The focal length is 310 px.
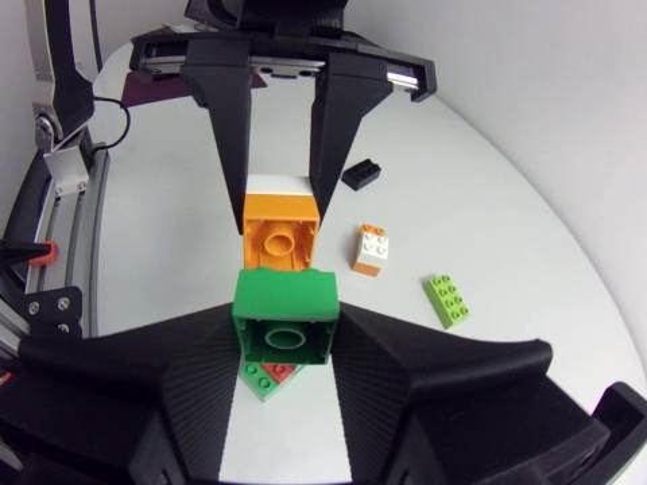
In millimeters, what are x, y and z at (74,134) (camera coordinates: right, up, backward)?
(-330, 144, -292)

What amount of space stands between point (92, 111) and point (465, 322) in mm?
544

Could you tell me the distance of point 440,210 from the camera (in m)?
0.48

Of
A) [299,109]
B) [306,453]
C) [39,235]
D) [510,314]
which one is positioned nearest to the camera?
[306,453]

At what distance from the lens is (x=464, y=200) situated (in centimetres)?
51.2

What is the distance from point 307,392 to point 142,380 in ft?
0.87

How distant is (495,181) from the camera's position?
58.3 centimetres

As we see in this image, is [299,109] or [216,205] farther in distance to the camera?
[299,109]

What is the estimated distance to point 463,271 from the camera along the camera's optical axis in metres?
0.40

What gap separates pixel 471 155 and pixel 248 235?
65.7cm

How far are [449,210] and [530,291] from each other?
194 millimetres

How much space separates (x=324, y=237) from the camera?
1.285ft

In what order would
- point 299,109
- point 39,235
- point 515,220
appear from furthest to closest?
point 299,109 → point 515,220 → point 39,235

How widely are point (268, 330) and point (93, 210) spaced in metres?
0.35

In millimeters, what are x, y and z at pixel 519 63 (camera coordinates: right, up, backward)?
(503, 425, -549)

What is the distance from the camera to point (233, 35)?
0.11 metres

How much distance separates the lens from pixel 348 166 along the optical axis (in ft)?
1.64

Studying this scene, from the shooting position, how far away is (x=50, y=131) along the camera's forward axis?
227mm

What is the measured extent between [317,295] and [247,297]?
0.070 feet

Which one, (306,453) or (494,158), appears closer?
(306,453)

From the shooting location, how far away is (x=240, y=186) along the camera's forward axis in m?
0.13

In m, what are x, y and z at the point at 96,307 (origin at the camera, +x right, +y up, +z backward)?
(-0.242, -0.075, -0.260)

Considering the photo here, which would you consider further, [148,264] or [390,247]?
[390,247]
